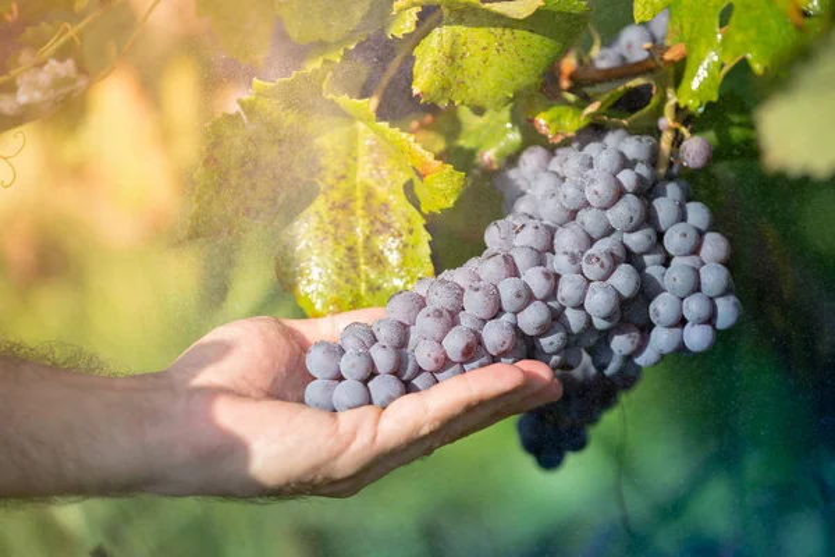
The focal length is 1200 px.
the grape leaf at [344, 180] length estimate - 4.8 inches
the bunch of grapes at [555, 291] length estimate - 7.4 inches
the bunch of grapes at [555, 291] span across - 4.3 inches
Euclidean the bunch of grapes at [555, 291]–the grape leaf at [344, 180] - 5.1 inches
the grape leaf at [344, 180] camera range - 22.6 inches
